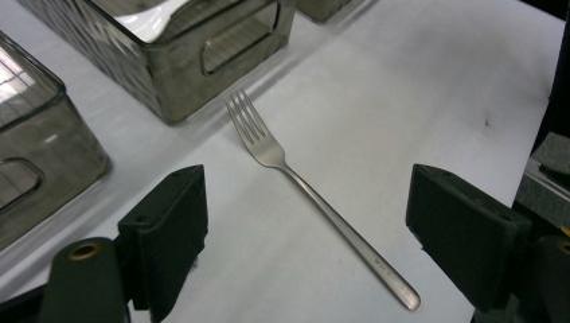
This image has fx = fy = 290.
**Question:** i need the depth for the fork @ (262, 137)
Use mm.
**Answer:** 231

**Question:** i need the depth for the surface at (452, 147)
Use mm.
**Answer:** 260

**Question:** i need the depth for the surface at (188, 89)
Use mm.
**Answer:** 207

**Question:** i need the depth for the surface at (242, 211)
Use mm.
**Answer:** 201

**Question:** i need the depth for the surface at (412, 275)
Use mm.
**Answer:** 198

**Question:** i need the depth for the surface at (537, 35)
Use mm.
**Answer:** 378

